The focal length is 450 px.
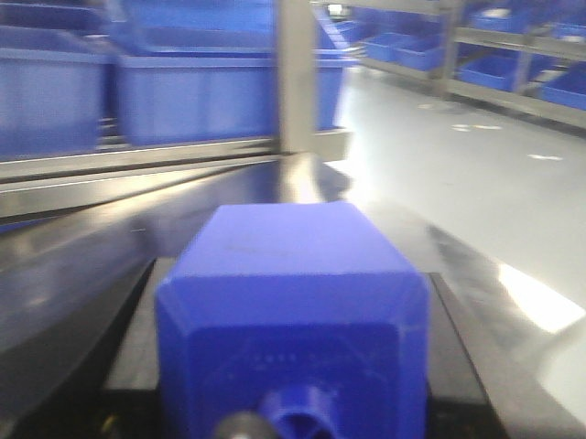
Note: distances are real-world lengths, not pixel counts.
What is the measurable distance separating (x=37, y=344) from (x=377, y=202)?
60.0 cm

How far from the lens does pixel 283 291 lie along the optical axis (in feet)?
0.246

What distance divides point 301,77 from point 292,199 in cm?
28.4

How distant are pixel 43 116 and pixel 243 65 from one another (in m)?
0.349

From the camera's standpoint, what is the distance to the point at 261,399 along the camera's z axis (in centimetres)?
7.4

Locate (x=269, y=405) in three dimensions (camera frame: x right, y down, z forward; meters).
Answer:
(-0.002, 0.033, 0.072)

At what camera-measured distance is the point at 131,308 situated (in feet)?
0.312

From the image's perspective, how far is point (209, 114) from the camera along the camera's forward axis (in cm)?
86.3

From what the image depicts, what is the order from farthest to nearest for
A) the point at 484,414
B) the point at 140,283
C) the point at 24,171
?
the point at 24,171 → the point at 140,283 → the point at 484,414

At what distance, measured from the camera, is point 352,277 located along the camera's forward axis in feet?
0.247

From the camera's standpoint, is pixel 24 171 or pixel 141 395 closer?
pixel 141 395

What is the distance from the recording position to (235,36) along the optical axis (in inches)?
45.56

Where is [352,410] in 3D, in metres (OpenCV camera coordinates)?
(0.011, 0.034, 0.074)

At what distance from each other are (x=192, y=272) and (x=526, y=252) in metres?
1.967

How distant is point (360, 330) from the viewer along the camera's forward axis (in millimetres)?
70

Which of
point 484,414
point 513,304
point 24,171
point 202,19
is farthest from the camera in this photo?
point 202,19

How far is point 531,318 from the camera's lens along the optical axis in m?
0.434

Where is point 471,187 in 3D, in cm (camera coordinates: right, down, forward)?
(94.9, -5.8, 227.9)

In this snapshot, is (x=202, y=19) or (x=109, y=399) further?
(x=202, y=19)

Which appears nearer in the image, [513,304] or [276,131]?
[513,304]

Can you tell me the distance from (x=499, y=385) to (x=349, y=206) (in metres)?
0.055

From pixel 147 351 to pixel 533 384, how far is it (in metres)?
0.067

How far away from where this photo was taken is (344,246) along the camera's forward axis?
3.49 inches
